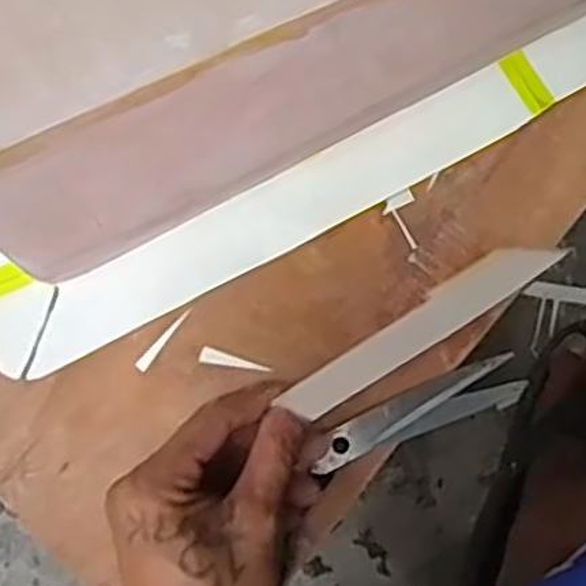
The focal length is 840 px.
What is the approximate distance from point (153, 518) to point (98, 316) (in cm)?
19.5

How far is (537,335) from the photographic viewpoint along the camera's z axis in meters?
0.733

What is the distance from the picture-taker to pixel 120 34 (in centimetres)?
40.8

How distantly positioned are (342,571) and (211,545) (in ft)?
1.279

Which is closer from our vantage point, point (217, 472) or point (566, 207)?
point (217, 472)

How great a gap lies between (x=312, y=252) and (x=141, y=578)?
0.730ft

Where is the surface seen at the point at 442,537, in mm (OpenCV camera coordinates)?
(127, 201, 728)

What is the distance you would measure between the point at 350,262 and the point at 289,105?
118 millimetres

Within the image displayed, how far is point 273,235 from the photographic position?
52.6 centimetres

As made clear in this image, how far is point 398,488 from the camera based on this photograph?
73.2cm

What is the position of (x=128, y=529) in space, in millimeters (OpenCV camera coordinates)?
(-64, 92, 363)

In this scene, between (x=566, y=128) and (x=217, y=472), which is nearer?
(x=217, y=472)

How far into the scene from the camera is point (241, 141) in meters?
0.453

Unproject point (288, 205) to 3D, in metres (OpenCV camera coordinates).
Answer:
(-0.003, -0.056, 0.532)

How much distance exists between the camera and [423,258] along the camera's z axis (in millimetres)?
514

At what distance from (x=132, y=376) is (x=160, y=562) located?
18.0 centimetres

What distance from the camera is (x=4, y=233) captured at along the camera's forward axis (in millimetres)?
447

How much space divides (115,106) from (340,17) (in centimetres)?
11.8

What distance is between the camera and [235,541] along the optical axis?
1.206 feet

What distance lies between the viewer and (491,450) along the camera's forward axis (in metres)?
0.728
